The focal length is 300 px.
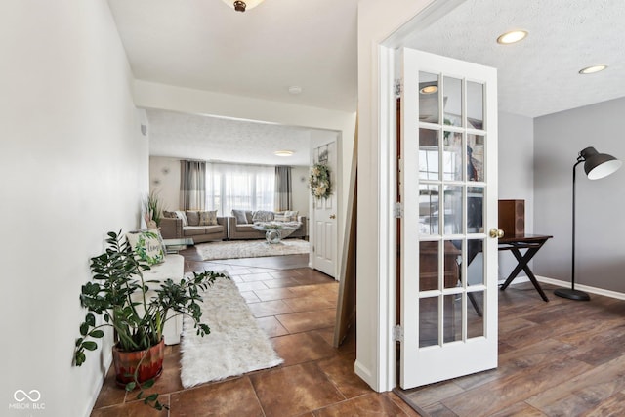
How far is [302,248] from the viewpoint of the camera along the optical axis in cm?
733

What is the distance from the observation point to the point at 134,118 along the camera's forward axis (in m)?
3.20

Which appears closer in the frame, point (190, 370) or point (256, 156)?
point (190, 370)

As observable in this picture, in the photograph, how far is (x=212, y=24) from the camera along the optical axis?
2.18 meters

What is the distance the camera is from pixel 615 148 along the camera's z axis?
3533 millimetres

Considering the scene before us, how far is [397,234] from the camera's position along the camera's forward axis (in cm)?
185

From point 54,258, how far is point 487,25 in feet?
9.33

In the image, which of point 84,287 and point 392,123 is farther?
point 392,123

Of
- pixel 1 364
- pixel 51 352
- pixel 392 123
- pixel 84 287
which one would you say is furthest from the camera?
pixel 392 123

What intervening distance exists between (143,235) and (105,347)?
0.87 m

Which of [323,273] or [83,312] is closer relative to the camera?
[83,312]

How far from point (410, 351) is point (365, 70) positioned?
174 cm

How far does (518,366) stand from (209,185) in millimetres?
8930

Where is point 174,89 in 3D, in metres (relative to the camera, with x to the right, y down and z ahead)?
(-1.51, -1.30, 3.26)

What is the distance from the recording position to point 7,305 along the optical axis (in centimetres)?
82

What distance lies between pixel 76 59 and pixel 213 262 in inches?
185

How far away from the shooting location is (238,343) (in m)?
2.34

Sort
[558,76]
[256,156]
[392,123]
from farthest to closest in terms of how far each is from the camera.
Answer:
[256,156] → [558,76] → [392,123]

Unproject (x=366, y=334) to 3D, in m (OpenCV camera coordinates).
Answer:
(0.34, 0.80, 1.89)

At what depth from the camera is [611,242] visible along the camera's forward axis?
357 centimetres

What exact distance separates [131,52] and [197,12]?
94cm

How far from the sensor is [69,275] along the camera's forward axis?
1325mm

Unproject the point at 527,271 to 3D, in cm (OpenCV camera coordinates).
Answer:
(258, 76, 358)
